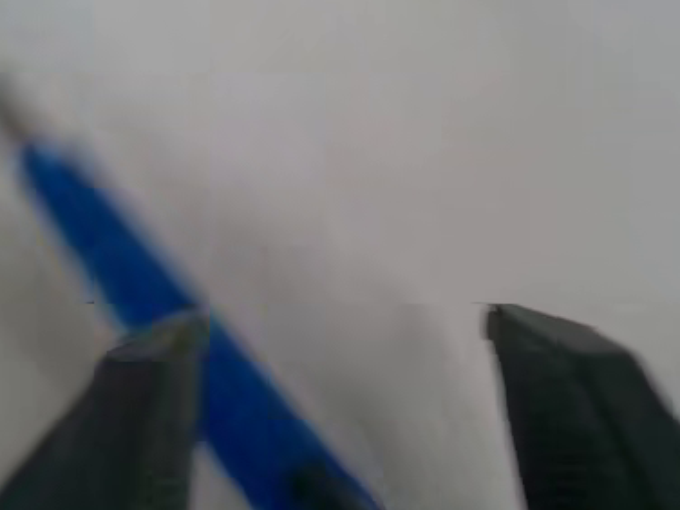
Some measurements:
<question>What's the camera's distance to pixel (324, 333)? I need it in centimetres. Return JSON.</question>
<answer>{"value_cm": 12.5}</answer>
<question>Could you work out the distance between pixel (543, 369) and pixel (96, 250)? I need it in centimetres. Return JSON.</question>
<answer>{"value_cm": 8.8}</answer>
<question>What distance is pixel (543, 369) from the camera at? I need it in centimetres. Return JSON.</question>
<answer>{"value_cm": 8.1}</answer>
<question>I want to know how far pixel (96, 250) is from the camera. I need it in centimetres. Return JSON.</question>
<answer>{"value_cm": 13.4}</answer>
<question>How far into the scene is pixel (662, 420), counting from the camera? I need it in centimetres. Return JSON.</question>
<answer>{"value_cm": 7.0}</answer>
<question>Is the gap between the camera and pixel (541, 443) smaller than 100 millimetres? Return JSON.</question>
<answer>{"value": true}</answer>
